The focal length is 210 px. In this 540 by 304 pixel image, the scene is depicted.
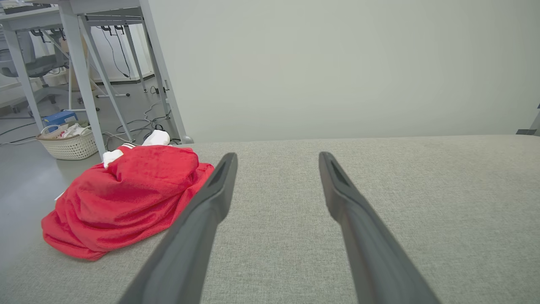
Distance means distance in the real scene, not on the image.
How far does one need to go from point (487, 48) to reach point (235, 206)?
2.470 ft

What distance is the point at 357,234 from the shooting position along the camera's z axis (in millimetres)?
65

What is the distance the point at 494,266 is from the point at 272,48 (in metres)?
0.60

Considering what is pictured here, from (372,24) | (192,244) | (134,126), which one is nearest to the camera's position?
(192,244)

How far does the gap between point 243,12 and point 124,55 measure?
236.5 cm

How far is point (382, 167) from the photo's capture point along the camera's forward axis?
0.36 m

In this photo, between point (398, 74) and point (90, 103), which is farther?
point (90, 103)

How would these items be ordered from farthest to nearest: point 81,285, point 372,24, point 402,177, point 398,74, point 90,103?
point 90,103, point 398,74, point 372,24, point 402,177, point 81,285

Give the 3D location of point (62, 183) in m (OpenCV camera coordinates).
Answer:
(-1.059, 0.193, 1.003)

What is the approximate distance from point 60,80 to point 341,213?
3.08 metres

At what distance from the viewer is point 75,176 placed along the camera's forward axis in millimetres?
1035

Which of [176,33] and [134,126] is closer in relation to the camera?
[176,33]

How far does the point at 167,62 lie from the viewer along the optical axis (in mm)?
640

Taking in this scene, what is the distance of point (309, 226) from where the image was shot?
0.864ft

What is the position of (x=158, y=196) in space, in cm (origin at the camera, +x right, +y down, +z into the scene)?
(-14.1, 6.4, 25.8)

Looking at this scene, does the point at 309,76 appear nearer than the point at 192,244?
No

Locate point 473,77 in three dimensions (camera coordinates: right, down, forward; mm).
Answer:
(582, -194, 557)

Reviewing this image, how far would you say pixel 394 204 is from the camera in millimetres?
284

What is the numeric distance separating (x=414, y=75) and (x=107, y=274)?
0.78 m

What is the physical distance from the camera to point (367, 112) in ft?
2.13

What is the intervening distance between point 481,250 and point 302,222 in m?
0.21

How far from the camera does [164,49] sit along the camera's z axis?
2.028 feet

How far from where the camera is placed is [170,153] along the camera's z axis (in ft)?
0.98
